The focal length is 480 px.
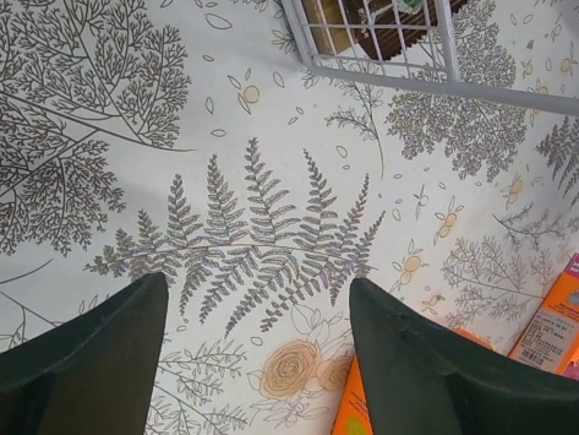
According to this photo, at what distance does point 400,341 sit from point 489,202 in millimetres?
250

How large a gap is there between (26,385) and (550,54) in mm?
326

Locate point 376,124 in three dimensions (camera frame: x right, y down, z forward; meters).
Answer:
(0.043, -0.047, 0.246)

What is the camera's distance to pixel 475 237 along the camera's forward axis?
325mm

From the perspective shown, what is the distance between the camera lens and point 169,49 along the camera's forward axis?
180mm

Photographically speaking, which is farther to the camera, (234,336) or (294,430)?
(294,430)

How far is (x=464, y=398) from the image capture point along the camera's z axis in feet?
0.219

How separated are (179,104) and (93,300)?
90 millimetres

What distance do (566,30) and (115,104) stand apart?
0.883 ft

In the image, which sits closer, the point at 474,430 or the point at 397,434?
the point at 474,430

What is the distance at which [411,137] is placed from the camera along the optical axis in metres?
0.262

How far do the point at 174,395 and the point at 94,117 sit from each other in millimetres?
144

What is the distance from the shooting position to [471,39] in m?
0.259

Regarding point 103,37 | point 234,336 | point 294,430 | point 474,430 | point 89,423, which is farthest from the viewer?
point 294,430

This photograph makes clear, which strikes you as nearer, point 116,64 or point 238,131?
point 116,64

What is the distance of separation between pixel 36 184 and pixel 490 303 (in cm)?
32.1

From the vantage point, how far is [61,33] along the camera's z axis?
0.159 metres

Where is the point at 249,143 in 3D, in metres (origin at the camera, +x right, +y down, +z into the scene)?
(-0.018, -0.032, 0.212)

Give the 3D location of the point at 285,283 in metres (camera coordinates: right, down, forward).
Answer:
(-0.002, 0.035, 0.252)

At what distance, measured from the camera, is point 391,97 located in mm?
244

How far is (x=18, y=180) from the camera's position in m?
0.168

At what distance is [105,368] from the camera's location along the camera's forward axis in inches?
3.64

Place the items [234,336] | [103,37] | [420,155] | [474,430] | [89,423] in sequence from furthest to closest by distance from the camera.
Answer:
1. [420,155]
2. [234,336]
3. [103,37]
4. [89,423]
5. [474,430]
